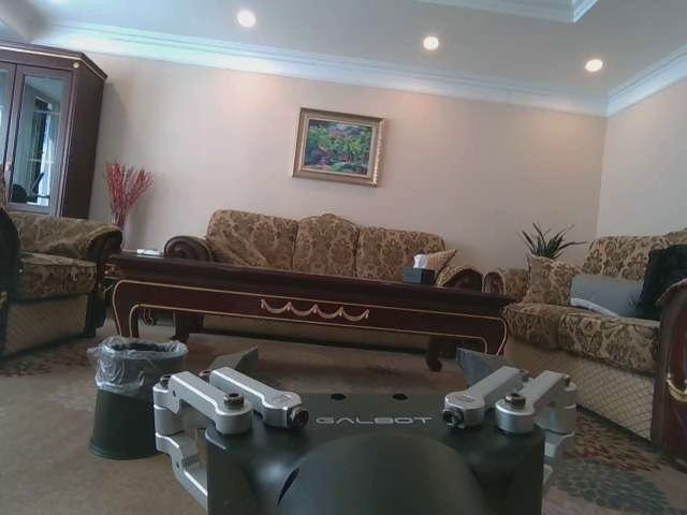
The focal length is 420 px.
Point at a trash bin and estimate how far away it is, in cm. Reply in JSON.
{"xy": [130, 364], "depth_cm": 109.1}
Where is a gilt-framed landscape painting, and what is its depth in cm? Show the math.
Position in the image: (339, 144)
Edges: (297, 142), (380, 152)
Apparent span = sqrt((380 - 297)^2 + (152 - 142)^2) = 84 px
Actual span ≈ 78.7 cm
Distance from the camera = focal length * actual span / apparent span = 420 * 78.7 / 84 = 393.5 cm
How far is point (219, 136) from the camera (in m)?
3.91
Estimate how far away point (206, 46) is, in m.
3.89
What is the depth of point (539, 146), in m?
4.08
